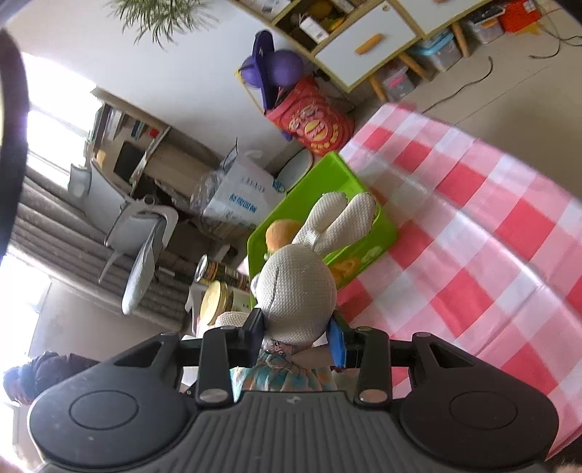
Point to the green bin.
(327,182)

If I'm looking through this camera, how far away is the plush rabbit at (298,291)?
about 12.3 centimeters

